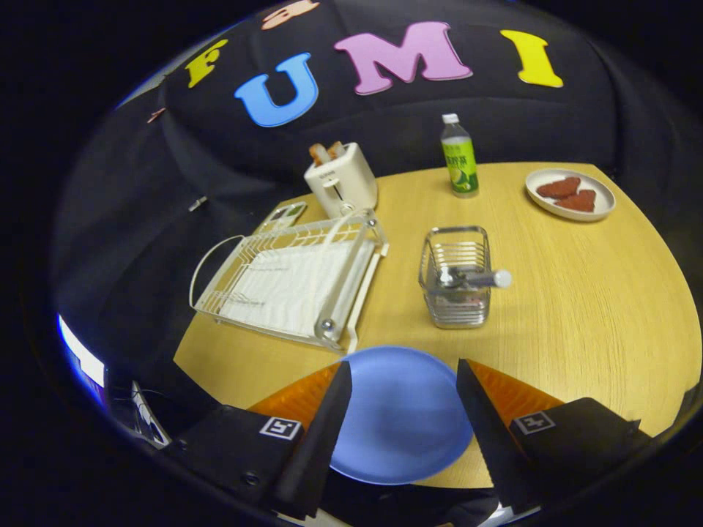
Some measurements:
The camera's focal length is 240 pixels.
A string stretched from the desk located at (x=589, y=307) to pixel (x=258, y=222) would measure 1221 millimeters.
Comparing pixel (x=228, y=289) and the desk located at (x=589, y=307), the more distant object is pixel (x=228, y=289).
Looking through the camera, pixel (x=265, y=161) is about 822 millimeters away.
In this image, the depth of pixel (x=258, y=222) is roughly 1099 millimeters.
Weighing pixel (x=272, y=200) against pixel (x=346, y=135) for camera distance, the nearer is pixel (x=346, y=135).
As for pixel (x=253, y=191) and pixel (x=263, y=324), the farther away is pixel (x=253, y=191).
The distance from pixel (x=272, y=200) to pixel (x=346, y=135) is 465 millimeters.
